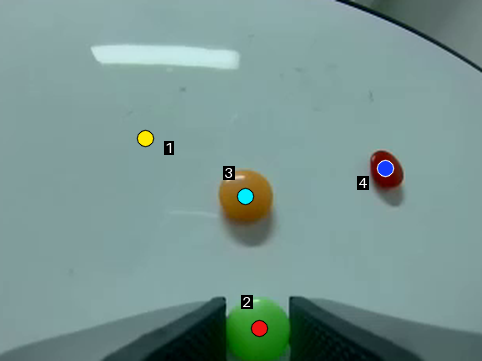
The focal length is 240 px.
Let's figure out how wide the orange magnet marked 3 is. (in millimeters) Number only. 28
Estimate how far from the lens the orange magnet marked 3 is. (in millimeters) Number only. 122
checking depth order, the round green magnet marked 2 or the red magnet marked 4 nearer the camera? round green magnet
